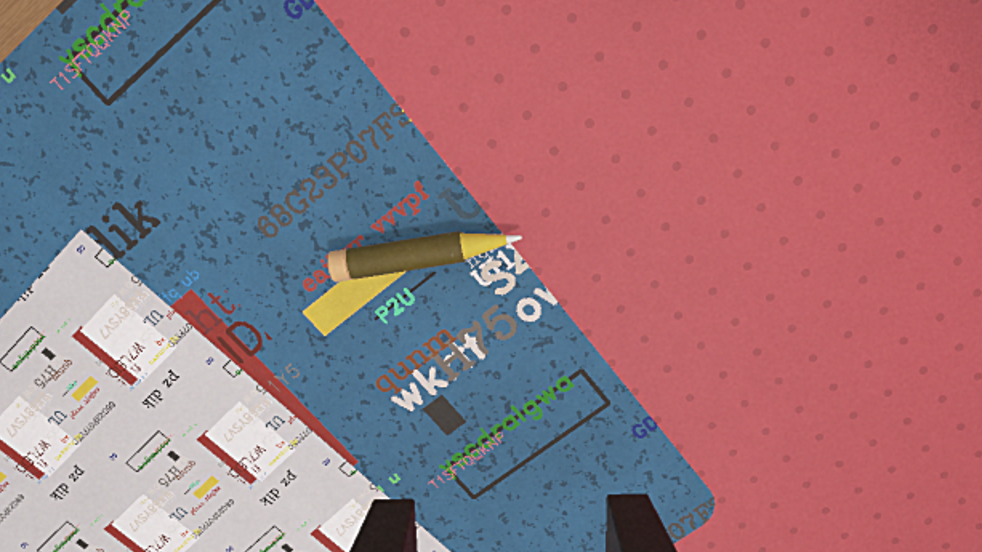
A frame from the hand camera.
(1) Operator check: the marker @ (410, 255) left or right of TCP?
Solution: left
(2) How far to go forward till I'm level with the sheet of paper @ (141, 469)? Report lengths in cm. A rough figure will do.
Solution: 28 centimeters
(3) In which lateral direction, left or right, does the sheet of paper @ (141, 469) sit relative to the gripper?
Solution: left
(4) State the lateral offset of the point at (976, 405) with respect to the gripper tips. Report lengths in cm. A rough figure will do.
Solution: 27 centimeters to the right
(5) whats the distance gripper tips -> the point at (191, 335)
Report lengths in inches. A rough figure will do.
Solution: 13 inches
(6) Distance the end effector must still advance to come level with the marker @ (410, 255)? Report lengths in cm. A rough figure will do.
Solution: 26 centimeters
